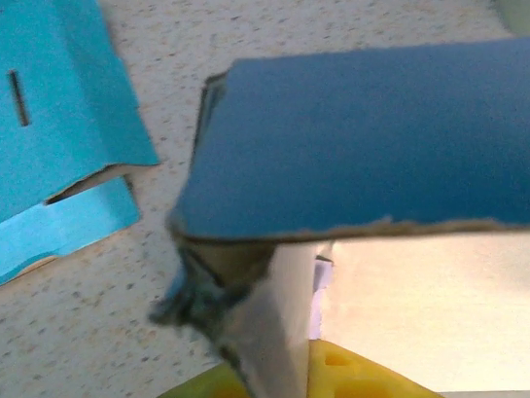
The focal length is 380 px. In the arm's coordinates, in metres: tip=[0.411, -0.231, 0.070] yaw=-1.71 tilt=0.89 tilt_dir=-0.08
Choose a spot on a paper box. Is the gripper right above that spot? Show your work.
Paper box: at (66, 132)
Where the gripper would land: (313, 375)
Offset right in the image ≈ -0.118 m
Offset up in the image ≈ 0.107 m
Image right, in the arm's axes = (cos(yaw), sin(yaw)) = (cos(-1.71), sin(-1.71)) = (-0.139, -0.990)
Image up, in the arm's axes = (-sin(yaw), cos(yaw)) = (0.990, -0.139)
Move = offset right × image right + offset up × image up = -0.118 × (-0.139, -0.990) + 0.107 × (0.990, -0.139) = (0.122, 0.102) m
Goal = tip + move = (0.411, -0.231) + (0.122, 0.102) = (0.533, -0.129) m
Distance to move = √(0.122² + 0.102²) = 0.159 m
Lined up (within 0.02 m)? 0.159 ≥ 0.02, so no
